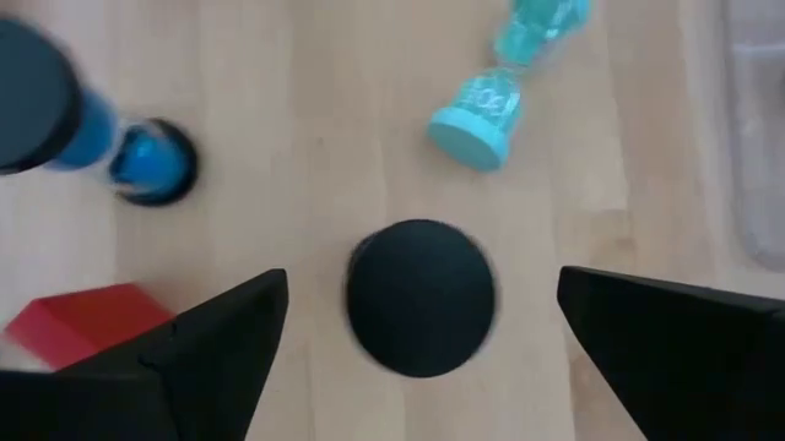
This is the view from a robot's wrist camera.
- Moving your eyes downward from the top of the picture, which do you hit first: the dark round cylinder located at (421, 292) or the black top cap located at (39, 83)?
= the black top cap
- Suppose the black top cap located at (39, 83) and the dark round cylinder located at (421, 292) swapped spots. In the image, which side of the dark round cylinder located at (421, 292) would the black top cap located at (39, 83) then be on: right or left?
= right
- Exchanging the dark round cylinder located at (421, 292) with the black top cap located at (39, 83), does the black top cap located at (39, 83) travel toward the image's right or left side?
= right
